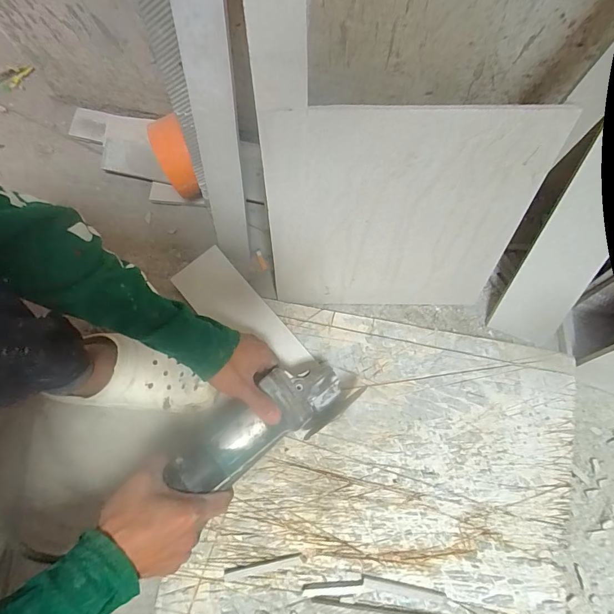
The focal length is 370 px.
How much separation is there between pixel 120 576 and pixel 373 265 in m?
0.429

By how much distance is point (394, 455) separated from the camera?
0.488 meters

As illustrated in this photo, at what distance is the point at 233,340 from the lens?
1.375ft

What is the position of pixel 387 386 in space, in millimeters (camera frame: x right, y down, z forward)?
(112, 111, 513)

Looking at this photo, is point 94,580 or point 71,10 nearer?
point 94,580

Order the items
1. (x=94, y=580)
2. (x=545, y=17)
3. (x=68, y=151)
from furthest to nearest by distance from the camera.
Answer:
(x=68, y=151) > (x=545, y=17) > (x=94, y=580)

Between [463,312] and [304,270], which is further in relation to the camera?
[463,312]

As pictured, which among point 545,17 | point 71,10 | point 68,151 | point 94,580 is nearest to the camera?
point 94,580

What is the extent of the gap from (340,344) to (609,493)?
41.7 centimetres

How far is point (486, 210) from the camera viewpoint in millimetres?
426

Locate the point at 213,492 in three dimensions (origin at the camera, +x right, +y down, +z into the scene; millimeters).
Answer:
(-100, 197, 393)

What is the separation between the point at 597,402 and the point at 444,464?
254mm

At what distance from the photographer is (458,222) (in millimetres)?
441

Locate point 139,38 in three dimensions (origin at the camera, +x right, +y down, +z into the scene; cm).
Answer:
(-21.3, -34.1, 46.8)

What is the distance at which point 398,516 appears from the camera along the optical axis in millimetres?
471

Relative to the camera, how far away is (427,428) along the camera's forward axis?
19.50 inches

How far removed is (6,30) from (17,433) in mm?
565

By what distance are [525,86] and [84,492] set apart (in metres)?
0.771

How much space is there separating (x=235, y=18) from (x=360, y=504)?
1.981ft

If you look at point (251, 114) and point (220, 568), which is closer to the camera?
point (220, 568)

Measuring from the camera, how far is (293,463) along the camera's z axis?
492 mm

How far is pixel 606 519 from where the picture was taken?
1.620ft

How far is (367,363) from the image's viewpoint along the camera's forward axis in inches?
20.54
